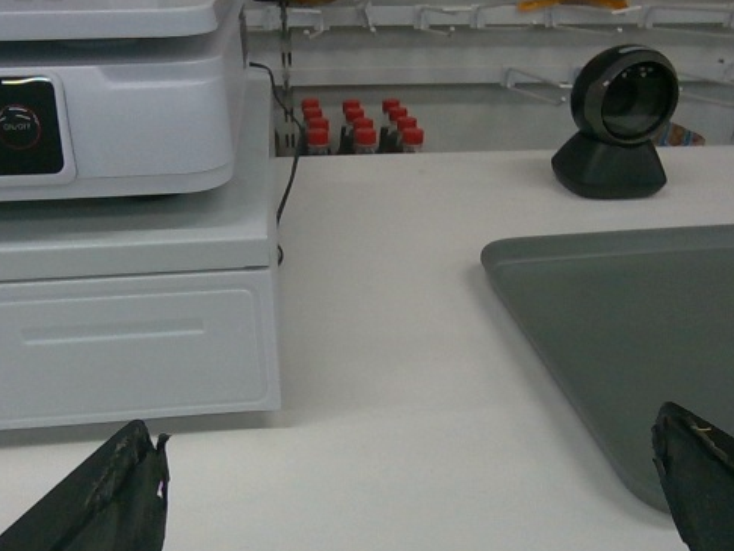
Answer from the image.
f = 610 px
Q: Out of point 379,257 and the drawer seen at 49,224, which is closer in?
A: The drawer seen at 49,224 sits closer.
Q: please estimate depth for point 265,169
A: That's 33.1 cm.
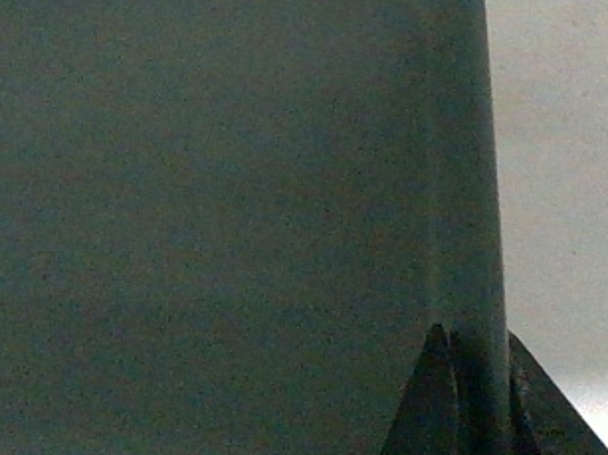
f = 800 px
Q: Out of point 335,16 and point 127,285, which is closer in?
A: Point 127,285 sits closer.
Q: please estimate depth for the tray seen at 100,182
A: That's 13.5 cm.
